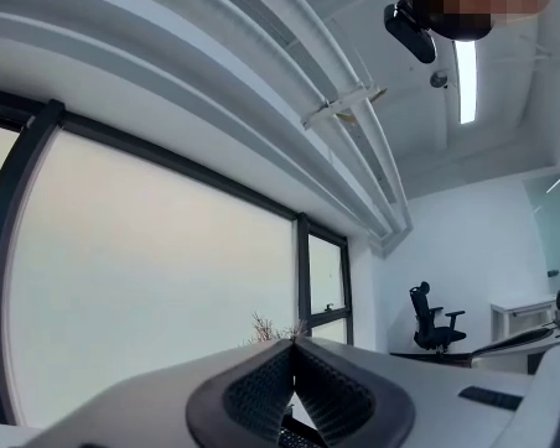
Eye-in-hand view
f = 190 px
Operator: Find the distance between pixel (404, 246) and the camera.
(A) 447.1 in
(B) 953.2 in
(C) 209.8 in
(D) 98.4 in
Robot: (D)
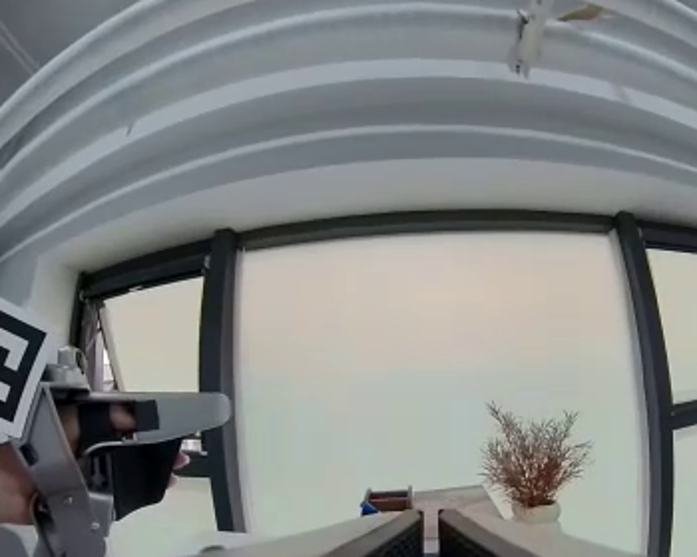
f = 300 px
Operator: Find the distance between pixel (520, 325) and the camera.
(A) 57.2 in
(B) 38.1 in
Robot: (B)
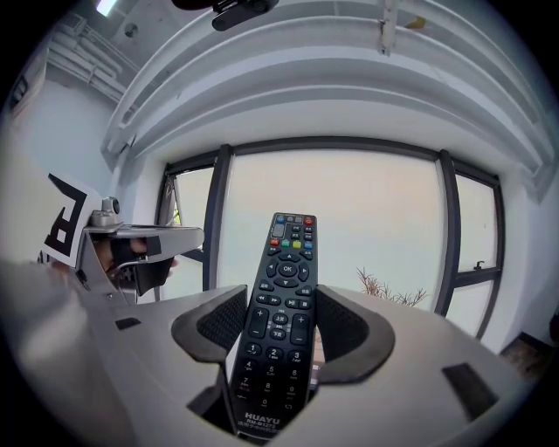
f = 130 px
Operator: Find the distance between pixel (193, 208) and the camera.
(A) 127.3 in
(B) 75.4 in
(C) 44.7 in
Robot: (C)
